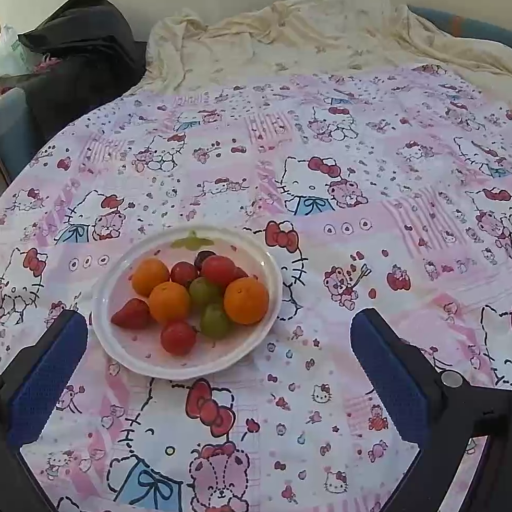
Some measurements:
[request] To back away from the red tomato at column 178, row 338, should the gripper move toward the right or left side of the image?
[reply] Right.
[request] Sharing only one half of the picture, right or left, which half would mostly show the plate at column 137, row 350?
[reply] Left.
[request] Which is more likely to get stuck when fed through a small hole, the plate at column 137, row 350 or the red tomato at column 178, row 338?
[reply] The plate.
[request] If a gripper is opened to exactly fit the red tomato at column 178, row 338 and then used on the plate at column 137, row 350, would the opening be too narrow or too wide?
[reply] Too narrow.
